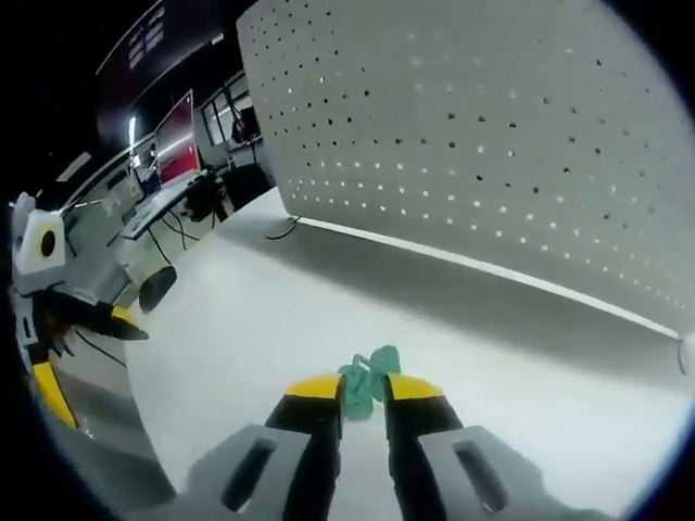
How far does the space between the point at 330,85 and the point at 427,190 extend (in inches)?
5.87

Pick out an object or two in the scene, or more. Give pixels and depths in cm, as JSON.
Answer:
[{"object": "green hook", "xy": [369, 375], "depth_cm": 15.8}, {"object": "pegboard", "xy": [489, 130], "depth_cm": 13.7}]

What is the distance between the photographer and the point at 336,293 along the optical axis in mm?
237

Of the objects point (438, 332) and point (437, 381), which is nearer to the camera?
point (437, 381)

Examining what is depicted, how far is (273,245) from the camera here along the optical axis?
0.330m

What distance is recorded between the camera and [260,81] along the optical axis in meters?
0.211

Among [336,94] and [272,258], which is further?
[272,258]

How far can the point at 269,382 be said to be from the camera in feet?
0.551

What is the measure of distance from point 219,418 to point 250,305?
135 mm

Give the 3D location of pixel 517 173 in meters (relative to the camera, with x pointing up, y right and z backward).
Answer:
(0.076, 0.127, -0.144)

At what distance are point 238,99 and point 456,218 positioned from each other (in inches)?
238.93

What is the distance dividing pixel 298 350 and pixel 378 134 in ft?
0.706

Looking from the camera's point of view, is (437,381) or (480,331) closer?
(437,381)

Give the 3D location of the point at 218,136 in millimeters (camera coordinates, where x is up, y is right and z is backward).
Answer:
(3091, -3368, -4007)

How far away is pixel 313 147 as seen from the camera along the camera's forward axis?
24.8 centimetres

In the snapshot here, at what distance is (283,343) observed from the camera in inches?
7.80

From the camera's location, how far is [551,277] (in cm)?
17.5

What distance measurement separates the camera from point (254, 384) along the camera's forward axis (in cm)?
16.7
